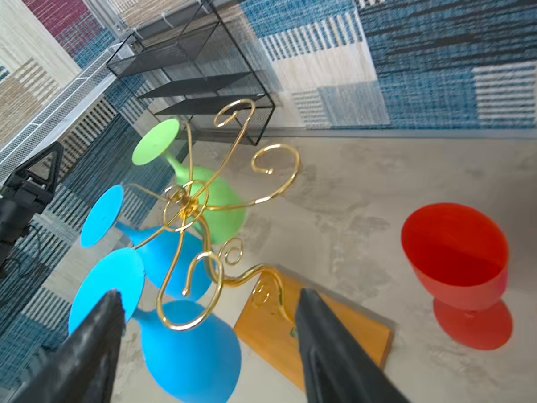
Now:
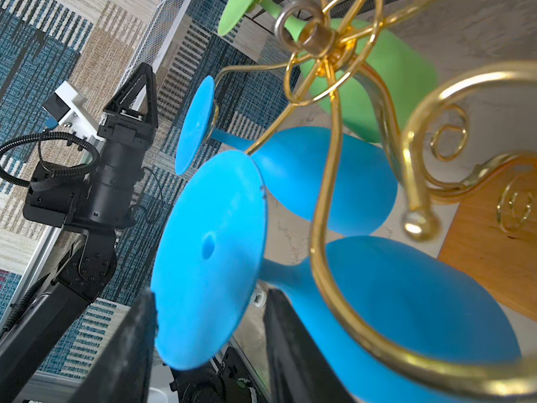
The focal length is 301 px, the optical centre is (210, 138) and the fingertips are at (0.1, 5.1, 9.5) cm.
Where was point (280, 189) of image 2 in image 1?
[149, 266]
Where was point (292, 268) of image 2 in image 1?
[148, 312]
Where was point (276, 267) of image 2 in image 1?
[140, 312]
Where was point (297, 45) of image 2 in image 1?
[172, 200]
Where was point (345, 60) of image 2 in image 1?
[192, 213]
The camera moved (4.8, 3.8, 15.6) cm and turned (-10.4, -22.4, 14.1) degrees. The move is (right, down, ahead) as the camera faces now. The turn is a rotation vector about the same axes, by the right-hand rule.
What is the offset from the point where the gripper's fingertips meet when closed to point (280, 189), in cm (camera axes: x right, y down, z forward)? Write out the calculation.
Match in image 1: (149, 266)
Lens distortion: small, but non-square pixels can throw off triangulation
Depth ~ 24.5 cm
Right of the camera ~ 5.7 cm
Down from the camera ~ 3.8 cm
From the fingertips = (right, down, depth) - fingertips = (5.7, 3.8, 24.5) - (0.1, 5.1, 9.5) = (5.6, -1.3, 15.0) cm
If I closed now, would that point be between the fingertips? no
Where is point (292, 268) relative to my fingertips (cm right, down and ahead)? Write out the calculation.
Match in image 1: (148, 312)
Lens distortion: small, but non-square pixels can throw off triangulation
Depth ~ 13.8 cm
Right of the camera ~ 3.7 cm
Down from the camera ~ 5.5 cm
From the fingertips = (right, down, depth) - fingertips = (3.7, 5.5, 13.8) - (0.1, 5.1, 9.5) = (3.6, 0.4, 4.3) cm
If I closed now, would that point be between the fingertips? no
